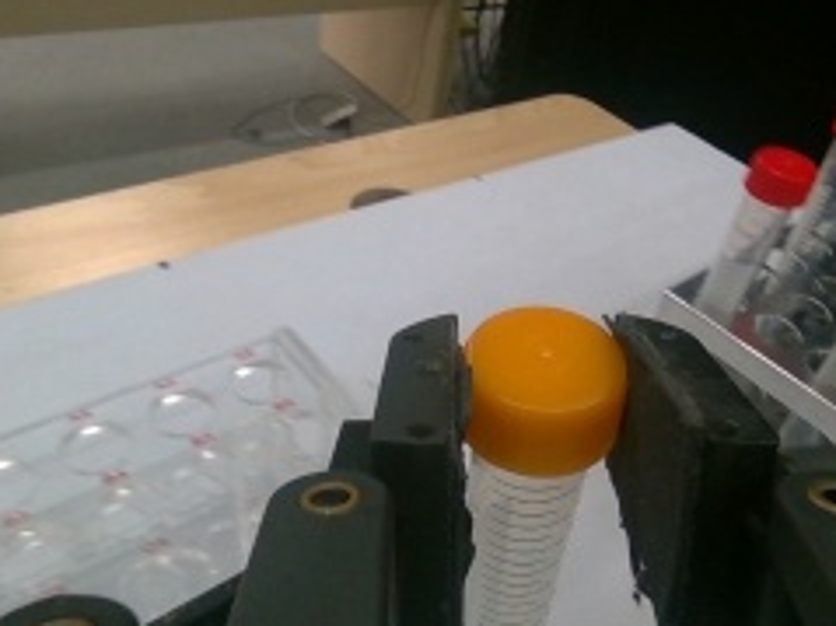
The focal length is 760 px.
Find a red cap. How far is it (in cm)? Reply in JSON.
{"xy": [781, 176], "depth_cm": 24.0}
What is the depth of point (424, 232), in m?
0.419
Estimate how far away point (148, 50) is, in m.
2.126
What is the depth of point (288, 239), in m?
0.395
